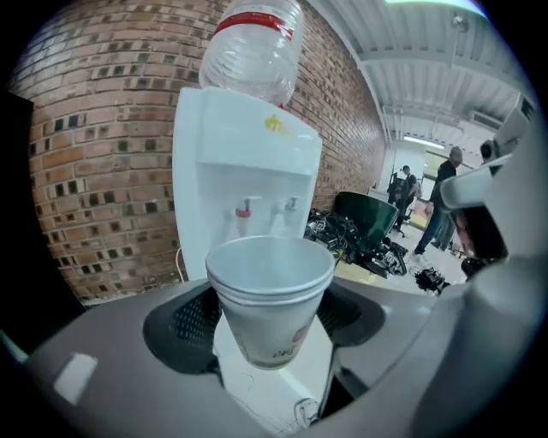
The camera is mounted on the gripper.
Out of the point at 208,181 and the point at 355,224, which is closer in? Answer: the point at 208,181
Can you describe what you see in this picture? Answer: My gripper is in front of a white dispenser topped by a large clear bottle, with a cup between its jaws, a wall beside it, and people and a pile of black cables in the background.
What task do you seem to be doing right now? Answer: I seem to be bringing a cup to the water dispenser, probably to fill it.
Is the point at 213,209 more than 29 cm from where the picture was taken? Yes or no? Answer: no
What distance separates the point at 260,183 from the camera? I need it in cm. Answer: 20.4 cm
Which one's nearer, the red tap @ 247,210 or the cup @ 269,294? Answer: the cup
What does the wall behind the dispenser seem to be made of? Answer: Reddish-brown bricks
